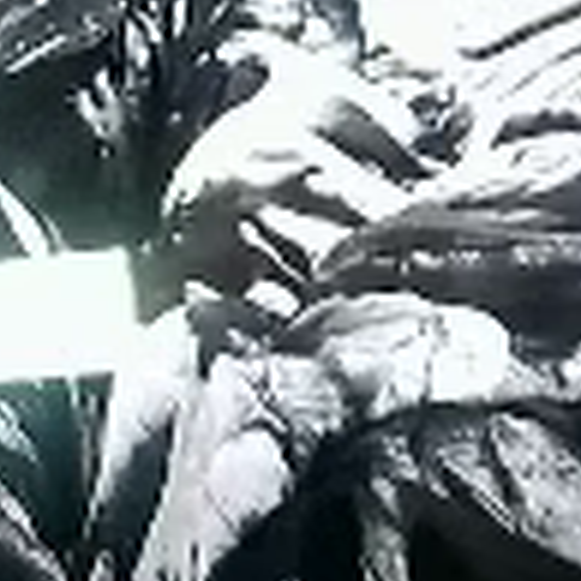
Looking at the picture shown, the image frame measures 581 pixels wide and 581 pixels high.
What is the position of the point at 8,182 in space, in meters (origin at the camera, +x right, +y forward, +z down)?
(-0.064, 0.309, -0.025)

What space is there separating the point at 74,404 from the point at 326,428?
0.06 metres

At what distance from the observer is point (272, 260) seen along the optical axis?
0.31 metres

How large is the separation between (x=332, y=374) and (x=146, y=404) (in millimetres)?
43

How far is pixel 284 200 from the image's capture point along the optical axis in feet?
1.00

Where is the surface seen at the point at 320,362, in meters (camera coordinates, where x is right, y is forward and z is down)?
(0.006, 0.310, 0.016)

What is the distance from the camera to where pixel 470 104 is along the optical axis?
30.0 cm

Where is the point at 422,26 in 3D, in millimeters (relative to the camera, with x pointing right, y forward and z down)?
(27, 299, -55)

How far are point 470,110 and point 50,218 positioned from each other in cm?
9.4

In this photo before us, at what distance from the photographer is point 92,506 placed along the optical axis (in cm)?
31.7

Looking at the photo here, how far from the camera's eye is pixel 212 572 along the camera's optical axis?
1.043 ft

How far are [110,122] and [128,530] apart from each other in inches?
3.71

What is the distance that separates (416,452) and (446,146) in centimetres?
6.7

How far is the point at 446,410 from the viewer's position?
12.20 inches

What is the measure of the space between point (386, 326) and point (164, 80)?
0.239ft

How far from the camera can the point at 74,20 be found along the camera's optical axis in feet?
1.01

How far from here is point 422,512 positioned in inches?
7.41

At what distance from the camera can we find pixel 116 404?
1.029 feet
